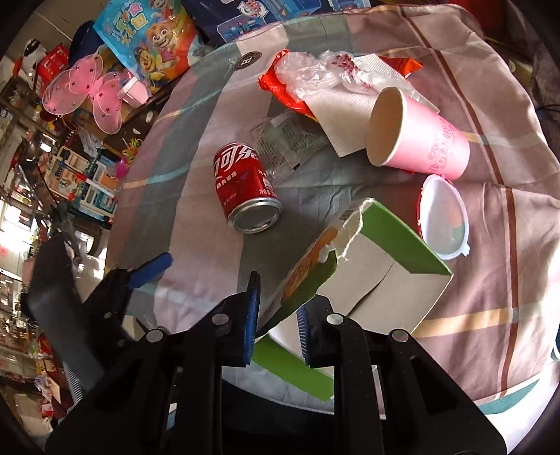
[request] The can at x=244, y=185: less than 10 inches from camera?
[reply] Yes.
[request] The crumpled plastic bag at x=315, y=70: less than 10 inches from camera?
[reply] Yes.
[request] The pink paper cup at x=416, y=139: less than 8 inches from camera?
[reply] Yes.
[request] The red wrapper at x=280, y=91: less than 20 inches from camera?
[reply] Yes.
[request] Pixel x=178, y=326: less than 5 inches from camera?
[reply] No.
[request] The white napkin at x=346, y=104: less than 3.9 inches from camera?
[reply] No.
